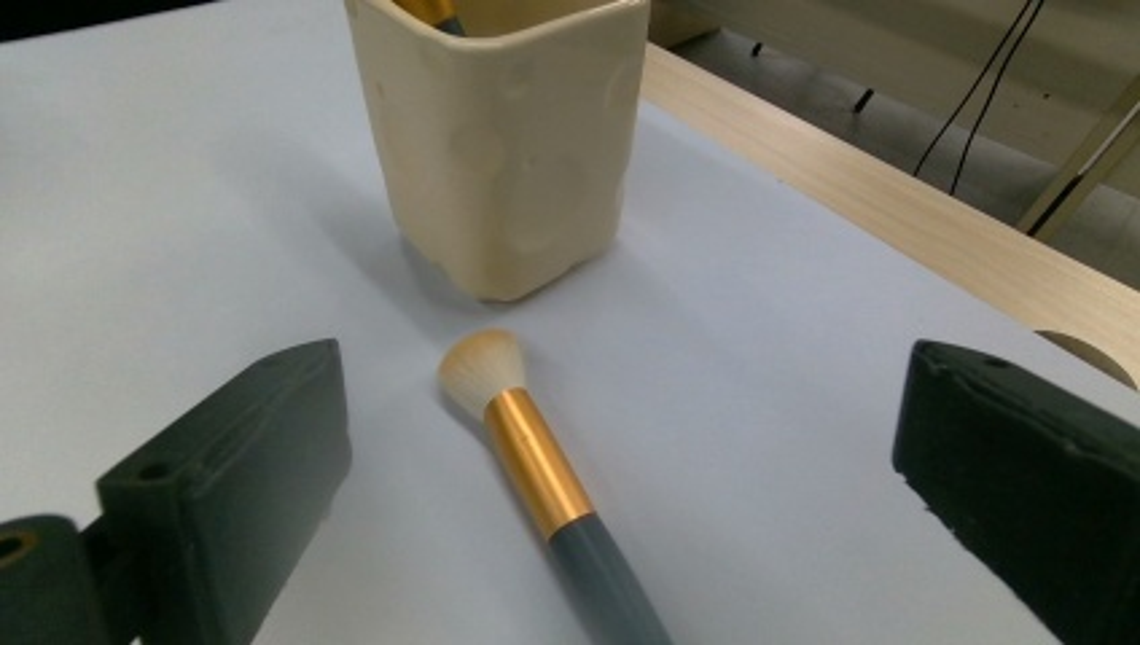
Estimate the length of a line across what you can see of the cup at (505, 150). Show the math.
Real size ~ 9.5 cm
Opposite edges: (377, 150), (630, 150)
Apparent size = 630 - 377 = 253 px
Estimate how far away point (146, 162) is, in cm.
29.2
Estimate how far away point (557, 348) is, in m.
0.23
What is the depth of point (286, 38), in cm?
39.0
